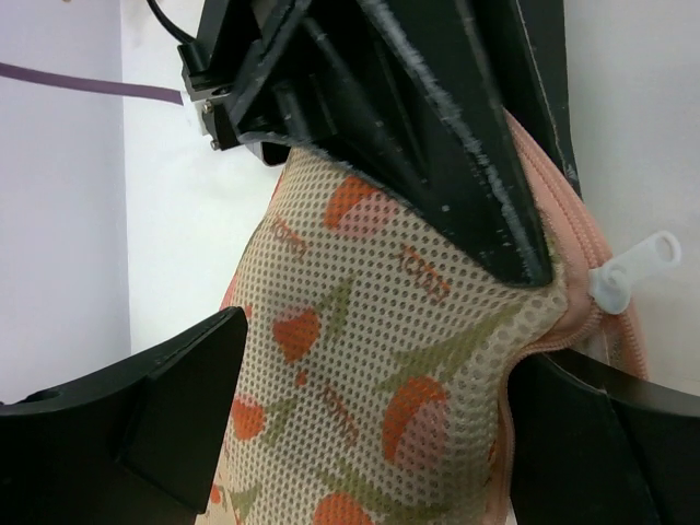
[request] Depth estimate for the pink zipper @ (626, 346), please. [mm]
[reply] 102 mm
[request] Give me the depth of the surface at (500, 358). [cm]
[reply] 10.1 cm
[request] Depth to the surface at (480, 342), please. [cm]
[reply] 10.4 cm
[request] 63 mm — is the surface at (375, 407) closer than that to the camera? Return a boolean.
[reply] false
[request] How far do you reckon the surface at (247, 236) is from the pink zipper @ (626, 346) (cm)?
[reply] 25.7 cm
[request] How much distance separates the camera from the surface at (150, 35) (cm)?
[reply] 42.8 cm
